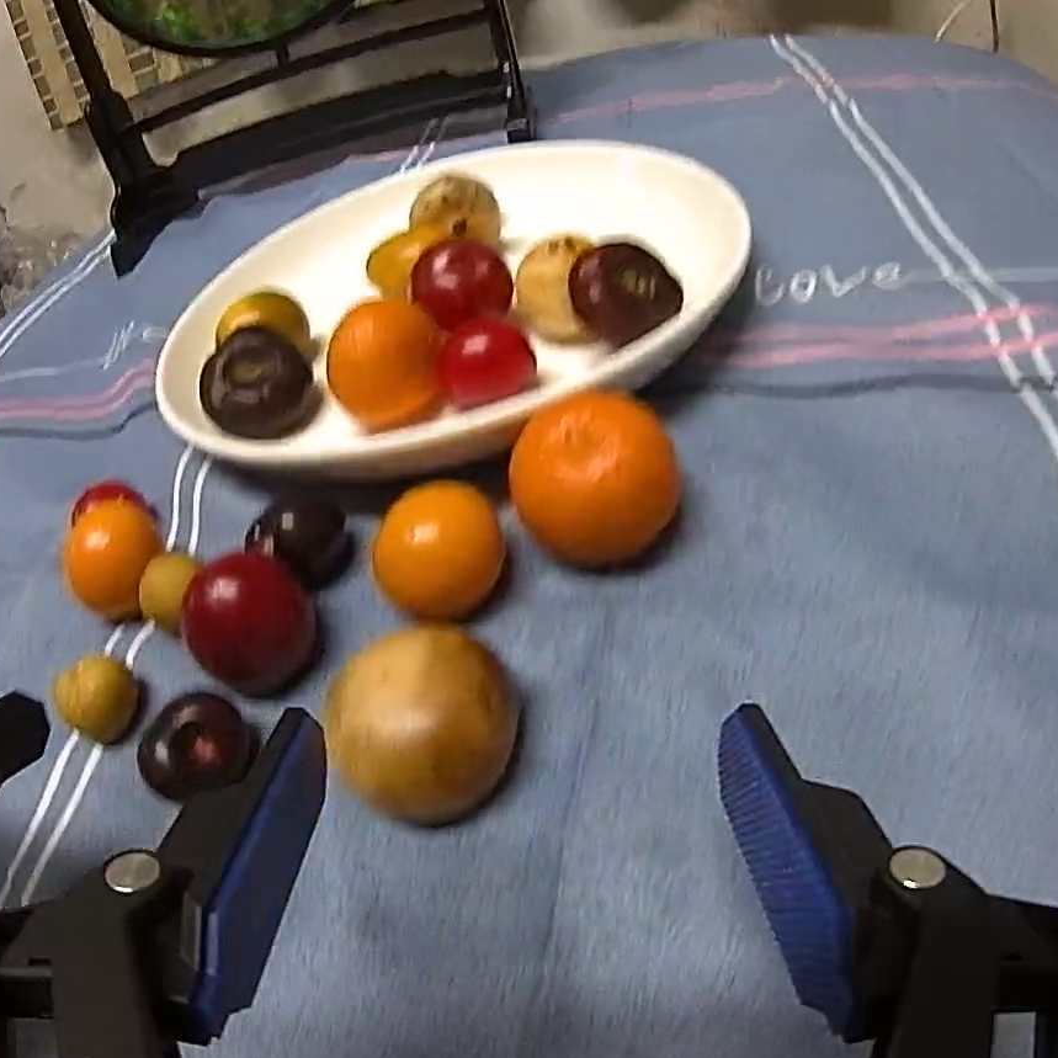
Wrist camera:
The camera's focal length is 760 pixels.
### If you average the pixel positions of the speckled tan fruit seen at 424,711 and the red fruit seen at 245,610, is the result to the left or right of the red fruit seen at 245,610? Format: JSON
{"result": "right"}

### If someone who confuses left with right were asked to point at the object on the right here, which would they point at, the large orange seen at 595,472 or the red fruit seen at 245,610? Format: JSON
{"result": "the red fruit"}

### A robot computes the horizontal offset from the large orange seen at 595,472 to the speckled tan fruit seen at 424,711 in image pixels, with x increasing rightward. Is that offset positive or negative? Format: JSON
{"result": "negative"}

### Turn the image a quarter turn counterclockwise. Which of the speckled tan fruit seen at 424,711 or the large orange seen at 595,472 would then be further right? Format: JSON
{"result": "the speckled tan fruit"}

### If you spun the picture half a turn, which of the speckled tan fruit seen at 424,711 or the large orange seen at 595,472 would sit higher in the frame? Format: JSON
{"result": "the speckled tan fruit"}

